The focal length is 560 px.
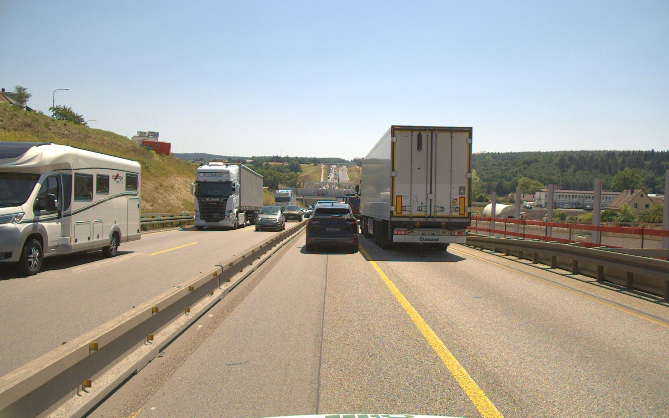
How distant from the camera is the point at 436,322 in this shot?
7.51 m

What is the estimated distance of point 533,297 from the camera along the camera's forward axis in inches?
385

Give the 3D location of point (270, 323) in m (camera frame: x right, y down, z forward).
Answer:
(-0.91, 1.47, 7.33)

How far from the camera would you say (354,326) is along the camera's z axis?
7175mm

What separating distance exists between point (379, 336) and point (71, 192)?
9.52 m

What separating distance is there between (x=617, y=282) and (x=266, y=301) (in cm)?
764

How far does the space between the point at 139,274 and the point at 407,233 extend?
8.60m

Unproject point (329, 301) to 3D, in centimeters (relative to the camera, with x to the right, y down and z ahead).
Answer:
(-17, 147, 911)

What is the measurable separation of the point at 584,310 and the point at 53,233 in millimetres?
10874

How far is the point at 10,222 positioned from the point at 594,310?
11038 millimetres

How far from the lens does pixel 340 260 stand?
16.0m

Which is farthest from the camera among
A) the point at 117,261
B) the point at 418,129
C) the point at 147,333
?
the point at 418,129

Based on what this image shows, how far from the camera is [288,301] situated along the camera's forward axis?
29.3 ft

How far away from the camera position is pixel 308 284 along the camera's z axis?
10899 millimetres

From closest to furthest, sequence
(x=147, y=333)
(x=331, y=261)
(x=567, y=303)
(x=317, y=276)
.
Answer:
(x=147, y=333)
(x=567, y=303)
(x=317, y=276)
(x=331, y=261)

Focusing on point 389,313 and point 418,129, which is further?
point 418,129

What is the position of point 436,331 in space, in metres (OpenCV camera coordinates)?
(1.20, 1.50, 7.04)

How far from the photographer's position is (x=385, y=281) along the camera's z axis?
11.4 m

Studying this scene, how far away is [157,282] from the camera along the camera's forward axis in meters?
10.8

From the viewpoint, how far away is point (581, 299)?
31.8 feet

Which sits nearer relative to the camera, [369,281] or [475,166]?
[369,281]

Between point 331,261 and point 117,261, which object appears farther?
point 331,261

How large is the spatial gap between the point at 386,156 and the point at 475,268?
244 inches
